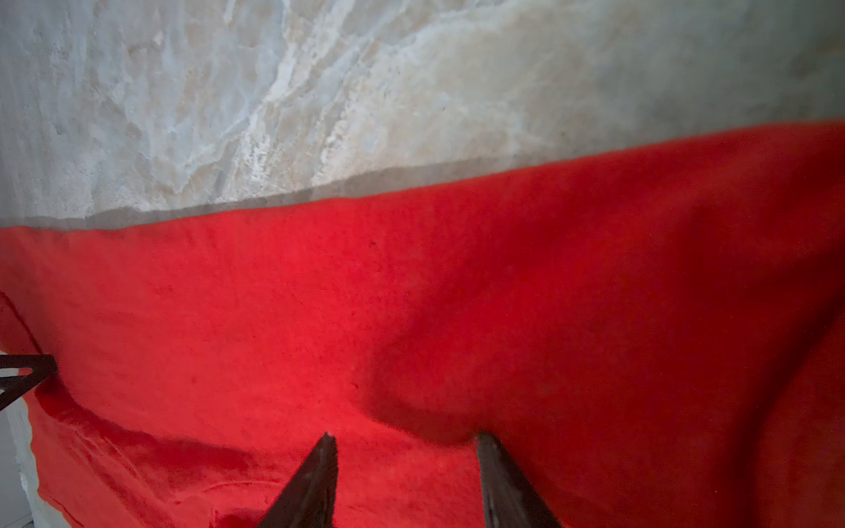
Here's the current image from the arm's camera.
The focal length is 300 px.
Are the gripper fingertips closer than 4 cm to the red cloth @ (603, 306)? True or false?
false
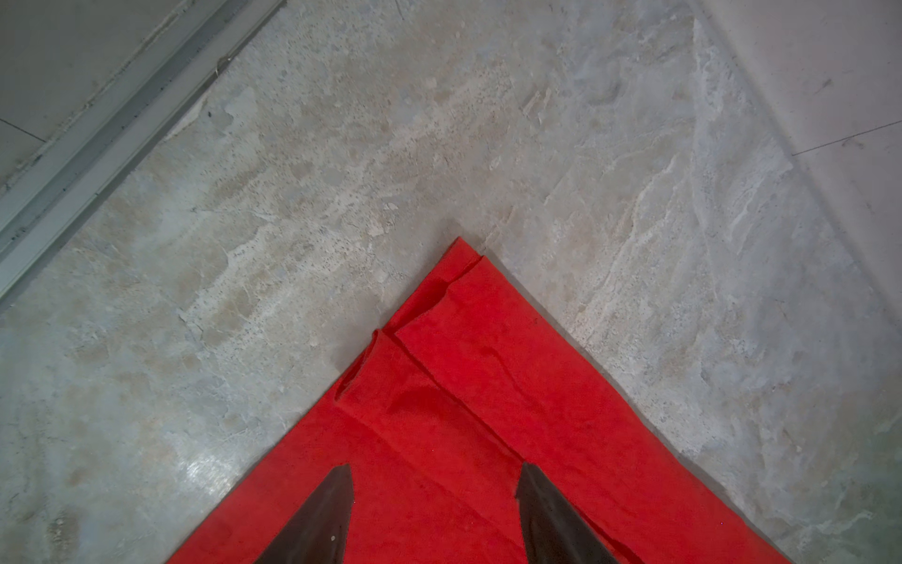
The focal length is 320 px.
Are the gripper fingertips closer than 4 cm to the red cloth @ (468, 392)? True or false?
false
